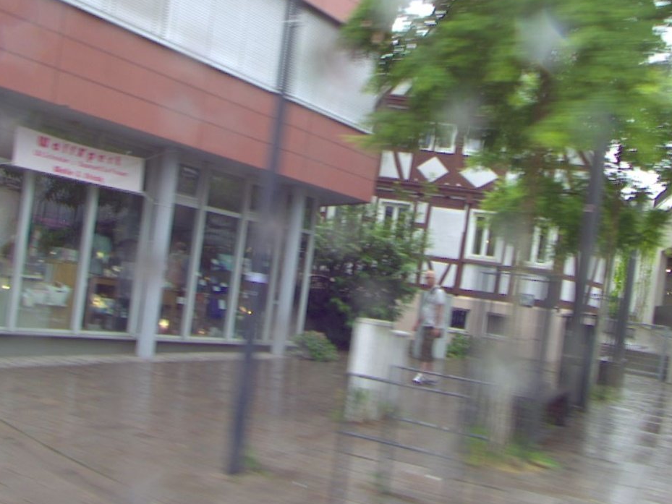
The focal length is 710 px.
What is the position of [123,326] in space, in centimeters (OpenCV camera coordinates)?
(-341, 115, 1126)

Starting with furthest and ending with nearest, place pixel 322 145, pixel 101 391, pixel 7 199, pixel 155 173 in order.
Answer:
pixel 7 199
pixel 322 145
pixel 155 173
pixel 101 391

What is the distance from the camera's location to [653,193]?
14.2m

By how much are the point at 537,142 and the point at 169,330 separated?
309 inches

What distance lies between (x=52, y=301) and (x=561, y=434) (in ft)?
23.4

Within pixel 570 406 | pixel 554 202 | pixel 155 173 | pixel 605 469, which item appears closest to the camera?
pixel 605 469

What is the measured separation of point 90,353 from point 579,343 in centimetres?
714

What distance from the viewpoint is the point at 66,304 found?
1024 cm

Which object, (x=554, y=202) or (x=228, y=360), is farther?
(x=554, y=202)

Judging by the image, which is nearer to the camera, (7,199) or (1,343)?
(1,343)

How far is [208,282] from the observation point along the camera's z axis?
15.0 meters

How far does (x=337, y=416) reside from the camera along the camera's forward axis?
7909mm

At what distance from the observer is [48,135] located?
10.7 meters

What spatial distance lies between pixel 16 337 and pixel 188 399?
10.1ft

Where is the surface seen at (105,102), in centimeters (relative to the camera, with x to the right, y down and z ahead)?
(-301, -188, 935)

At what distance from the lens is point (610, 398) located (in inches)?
492

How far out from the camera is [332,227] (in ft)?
60.4

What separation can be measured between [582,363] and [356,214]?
314 inches

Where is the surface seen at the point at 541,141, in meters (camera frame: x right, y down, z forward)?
(1.56, -0.81, 5.56)

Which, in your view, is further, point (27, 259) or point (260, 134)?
point (260, 134)

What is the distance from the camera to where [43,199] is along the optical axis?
1464 centimetres

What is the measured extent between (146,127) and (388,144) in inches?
164

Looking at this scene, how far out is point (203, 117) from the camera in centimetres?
1068
